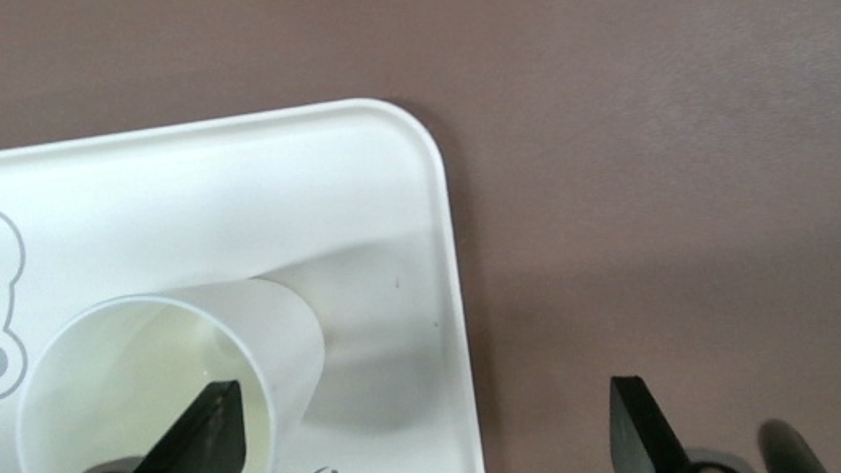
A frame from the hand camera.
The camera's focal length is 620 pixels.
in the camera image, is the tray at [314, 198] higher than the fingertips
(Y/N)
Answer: Y.
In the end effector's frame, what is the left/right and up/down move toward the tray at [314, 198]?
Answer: It's 2.0 in left and 1.3 in up.
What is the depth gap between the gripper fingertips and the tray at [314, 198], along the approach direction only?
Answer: Estimated 3.8 in.
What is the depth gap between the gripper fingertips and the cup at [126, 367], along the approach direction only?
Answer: Estimated 2.1 in.
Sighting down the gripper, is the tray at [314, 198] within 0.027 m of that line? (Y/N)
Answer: N
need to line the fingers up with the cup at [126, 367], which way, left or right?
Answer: Hmm, left.
